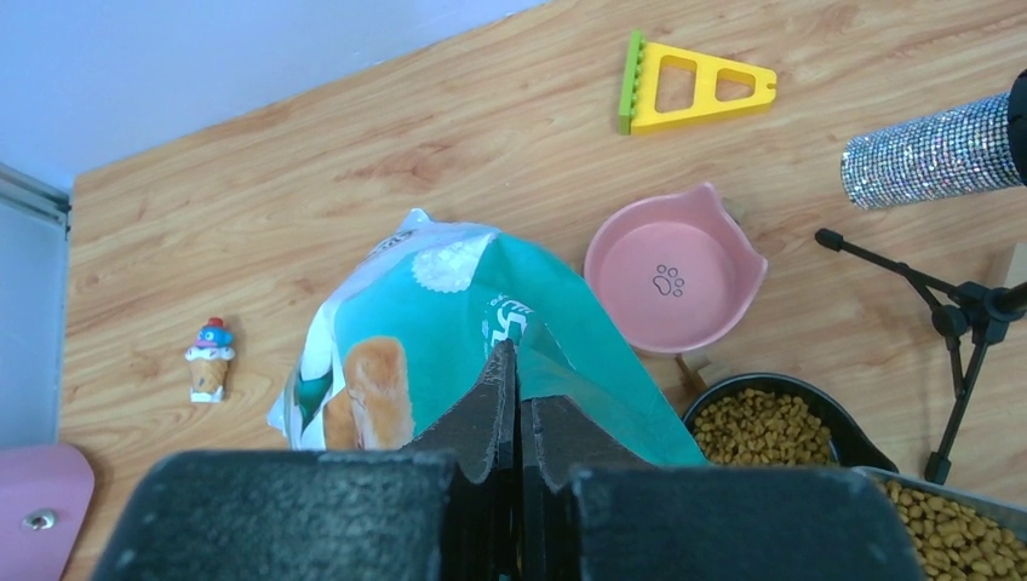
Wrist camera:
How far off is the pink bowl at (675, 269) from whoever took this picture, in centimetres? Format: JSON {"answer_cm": 42}
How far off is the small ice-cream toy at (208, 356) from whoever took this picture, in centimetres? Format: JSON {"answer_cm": 48}
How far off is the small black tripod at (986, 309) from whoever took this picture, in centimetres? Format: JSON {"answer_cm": 33}
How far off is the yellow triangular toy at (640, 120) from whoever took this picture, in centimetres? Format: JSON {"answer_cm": 48}
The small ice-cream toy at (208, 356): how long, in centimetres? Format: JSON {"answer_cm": 8}
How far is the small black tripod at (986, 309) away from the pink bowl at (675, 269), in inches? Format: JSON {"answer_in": 8}
